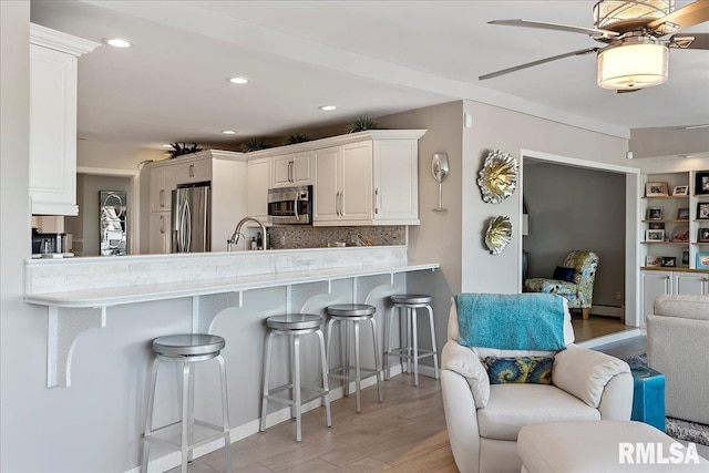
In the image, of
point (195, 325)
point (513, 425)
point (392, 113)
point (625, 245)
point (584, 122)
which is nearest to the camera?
point (513, 425)

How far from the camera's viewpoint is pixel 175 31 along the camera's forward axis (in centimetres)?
320

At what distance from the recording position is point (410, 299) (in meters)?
4.77

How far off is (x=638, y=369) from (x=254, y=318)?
247cm

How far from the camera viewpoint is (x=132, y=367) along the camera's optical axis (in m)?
3.00

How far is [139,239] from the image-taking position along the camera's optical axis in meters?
8.00

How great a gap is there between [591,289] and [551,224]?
137cm

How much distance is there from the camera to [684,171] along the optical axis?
705cm

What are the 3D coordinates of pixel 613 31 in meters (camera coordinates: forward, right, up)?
(2.49, 1.17, 0.93)

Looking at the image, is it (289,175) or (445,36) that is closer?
(445,36)

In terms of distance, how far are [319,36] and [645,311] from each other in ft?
19.5

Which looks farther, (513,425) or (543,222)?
(543,222)

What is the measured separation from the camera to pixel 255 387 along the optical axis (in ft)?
12.2

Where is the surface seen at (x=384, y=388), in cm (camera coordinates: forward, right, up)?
(470, 26, -130)

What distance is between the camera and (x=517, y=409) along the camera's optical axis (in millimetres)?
2773

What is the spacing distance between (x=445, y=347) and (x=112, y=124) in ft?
15.2

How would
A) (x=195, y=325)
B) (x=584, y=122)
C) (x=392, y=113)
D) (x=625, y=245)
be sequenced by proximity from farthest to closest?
(x=625, y=245) > (x=584, y=122) > (x=392, y=113) > (x=195, y=325)

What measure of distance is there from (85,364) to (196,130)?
4.05 meters

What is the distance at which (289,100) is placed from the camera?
486cm

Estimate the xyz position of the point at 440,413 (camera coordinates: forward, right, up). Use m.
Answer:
(4.02, 0.63, -1.30)

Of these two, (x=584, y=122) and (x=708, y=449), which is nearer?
(x=708, y=449)

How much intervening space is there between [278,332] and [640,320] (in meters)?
5.62

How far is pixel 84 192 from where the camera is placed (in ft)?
26.5
